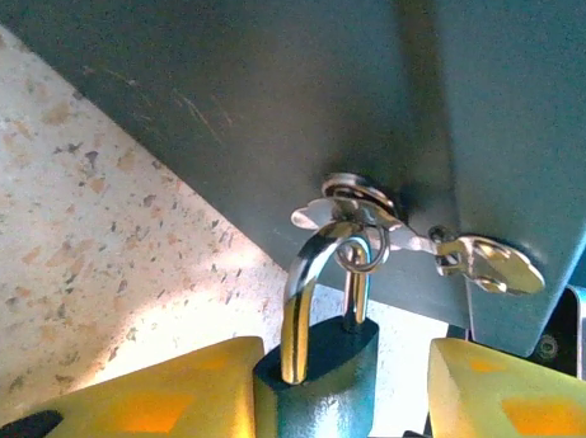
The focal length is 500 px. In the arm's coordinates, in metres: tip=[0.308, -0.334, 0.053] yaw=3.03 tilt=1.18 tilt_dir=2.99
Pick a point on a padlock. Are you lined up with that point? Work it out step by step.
Padlock: pixel (315, 381)
Spot straight below the gripper: (170, 302)
Offset right in the picture: about -0.012 m, ignoring height (the point only appears right of the landing spot because of the viewpoint)
Offset up in the picture: about 0.008 m, ignoring height (the point only appears below the landing spot because of the viewpoint)
Picture right, in the arm's axes = (cos(yaw), sin(yaw)) = (cos(3.03), sin(3.03)) = (-0.994, 0.111)
Picture up, in the arm's axes = (-sin(yaw), cos(yaw)) = (-0.111, -0.994)
Move = offset right * picture right + offset up * picture up = -0.012 * (-0.994, 0.111) + 0.008 * (-0.111, -0.994) = (0.011, -0.009) m
New position = tip + move = (0.308, -0.334) + (0.011, -0.009) = (0.319, -0.343) m
Length of the move = sqrt(0.011^2 + (-0.009)^2) = 0.014 m
Lined up (within 0.02 m)? 0.014 < 0.02, so yes
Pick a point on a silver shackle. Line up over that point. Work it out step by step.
Silver shackle: pixel (334, 235)
Spot straight below the gripper: (170, 302)
Offset right in the picture: about -0.004 m
Offset up in the picture: about 0.032 m
Picture right, in the arm's axes = (cos(yaw), sin(yaw)) = (cos(3.03), sin(3.03)) = (-0.994, 0.111)
Picture up, in the arm's axes = (-sin(yaw), cos(yaw)) = (-0.111, -0.994)
Move = offset right * picture right + offset up * picture up = -0.004 * (-0.994, 0.111) + 0.032 * (-0.111, -0.994) = (0.000, -0.032) m
New position = tip + move = (0.308, -0.334) + (0.000, -0.032) = (0.308, -0.366) m
Length of the move = sqrt(0.000^2 + (-0.032)^2) = 0.032 m
Lined up before the move (within 0.02 m)? 0.032 >= 0.02, so no
